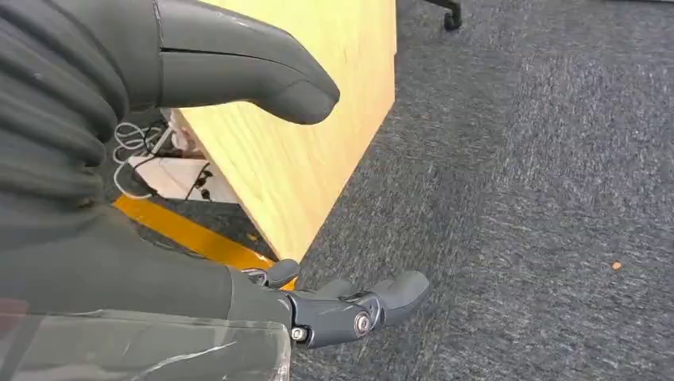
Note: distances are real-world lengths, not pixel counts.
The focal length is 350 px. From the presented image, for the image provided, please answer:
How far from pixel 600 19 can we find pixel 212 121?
4.132 feet

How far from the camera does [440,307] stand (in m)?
0.638

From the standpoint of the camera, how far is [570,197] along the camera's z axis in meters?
0.743

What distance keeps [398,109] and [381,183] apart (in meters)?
0.257

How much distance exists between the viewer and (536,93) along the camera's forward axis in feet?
3.047

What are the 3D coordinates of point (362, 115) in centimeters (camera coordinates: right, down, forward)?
(5.6, -17.7, 78.6)

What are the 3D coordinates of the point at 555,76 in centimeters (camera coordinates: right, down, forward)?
(61.1, -32.7, 95.5)

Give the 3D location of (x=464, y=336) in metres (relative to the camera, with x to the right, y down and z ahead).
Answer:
(0.225, 0.254, 0.605)

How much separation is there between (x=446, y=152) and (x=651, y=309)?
19.17 inches

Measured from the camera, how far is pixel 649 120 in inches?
32.67

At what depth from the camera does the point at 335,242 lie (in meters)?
0.735

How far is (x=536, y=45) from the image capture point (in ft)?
3.405

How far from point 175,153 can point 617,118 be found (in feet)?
3.565

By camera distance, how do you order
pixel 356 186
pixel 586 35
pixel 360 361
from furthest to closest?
pixel 586 35, pixel 356 186, pixel 360 361

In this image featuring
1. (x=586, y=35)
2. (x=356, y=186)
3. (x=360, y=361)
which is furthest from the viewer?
(x=586, y=35)

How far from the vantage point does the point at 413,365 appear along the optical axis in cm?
58.6

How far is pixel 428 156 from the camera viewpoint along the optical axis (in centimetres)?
84.0

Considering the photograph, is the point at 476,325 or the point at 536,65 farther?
the point at 536,65

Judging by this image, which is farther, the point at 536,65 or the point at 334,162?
the point at 536,65

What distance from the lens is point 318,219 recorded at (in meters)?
0.742

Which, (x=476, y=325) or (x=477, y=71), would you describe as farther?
(x=477, y=71)

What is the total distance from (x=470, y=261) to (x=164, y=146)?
76.1cm

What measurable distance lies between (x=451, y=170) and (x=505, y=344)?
0.388 meters
